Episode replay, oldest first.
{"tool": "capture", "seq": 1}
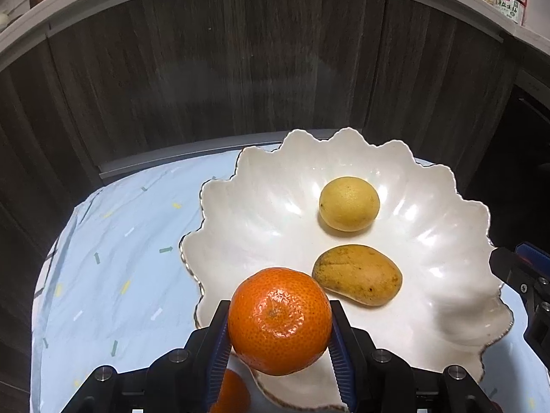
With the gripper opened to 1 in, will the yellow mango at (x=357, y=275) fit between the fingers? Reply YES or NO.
NO
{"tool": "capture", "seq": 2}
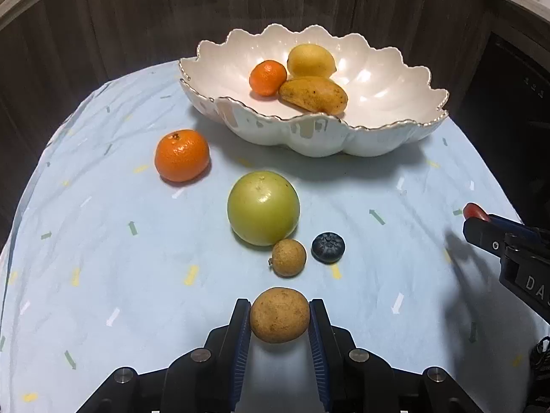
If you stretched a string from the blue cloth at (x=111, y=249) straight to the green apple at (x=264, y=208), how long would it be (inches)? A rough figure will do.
Around 5 in.
